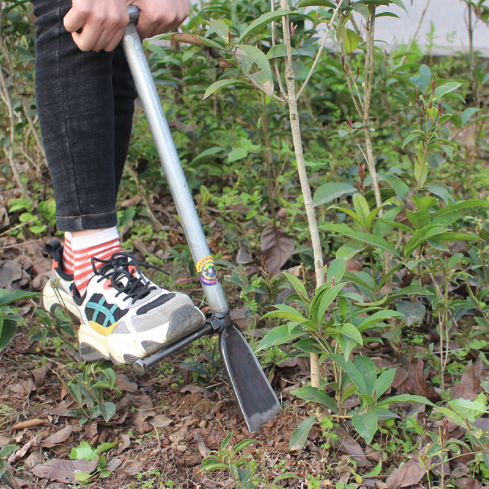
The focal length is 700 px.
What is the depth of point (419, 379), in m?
1.22
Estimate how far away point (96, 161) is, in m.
1.25
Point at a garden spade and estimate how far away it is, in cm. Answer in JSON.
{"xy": [205, 265], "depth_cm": 125.9}
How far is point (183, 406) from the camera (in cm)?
124.0
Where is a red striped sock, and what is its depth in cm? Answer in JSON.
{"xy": [90, 251], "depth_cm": 129.5}
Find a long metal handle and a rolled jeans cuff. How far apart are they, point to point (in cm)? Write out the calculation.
Long metal handle: pixel (173, 167), depth ≈ 126.6 cm
Rolled jeans cuff: pixel (87, 221), depth ≈ 126.4 cm
Offset in the image plane ≈ 18.4 cm
Depth offset = 126.6 - 126.4 = 0.2 cm
Total distance = sqrt(offset in the image plane^2 + depth offset^2) = sqrt(18.4^2 + 0.2^2) = 18.4 cm
